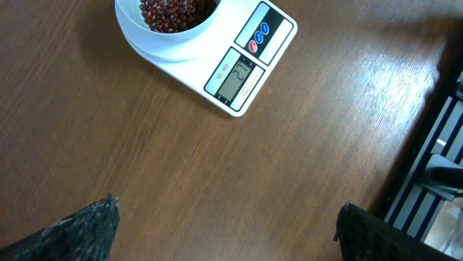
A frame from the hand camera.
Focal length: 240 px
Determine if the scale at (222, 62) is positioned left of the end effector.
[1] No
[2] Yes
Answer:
[2]
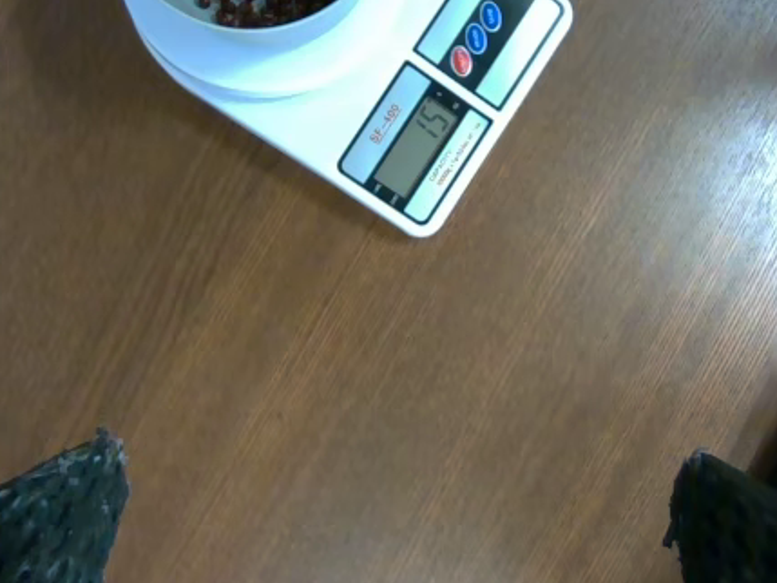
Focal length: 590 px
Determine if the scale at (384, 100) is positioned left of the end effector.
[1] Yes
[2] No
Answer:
[1]
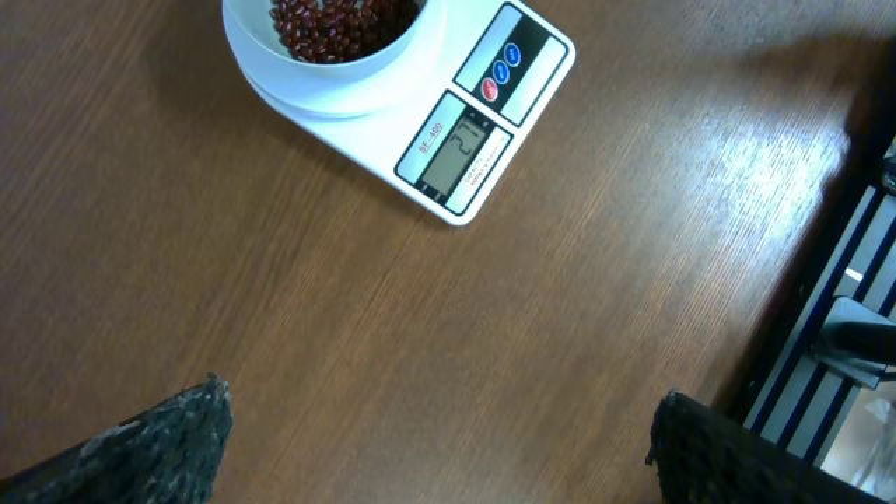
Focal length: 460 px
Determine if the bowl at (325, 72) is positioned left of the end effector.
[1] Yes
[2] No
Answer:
[1]
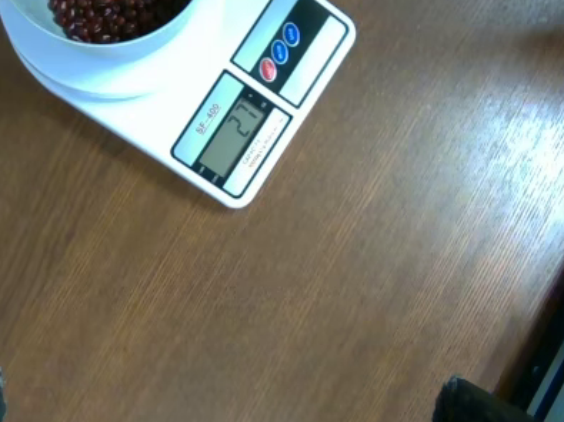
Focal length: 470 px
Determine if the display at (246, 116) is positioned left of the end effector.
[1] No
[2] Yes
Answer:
[1]
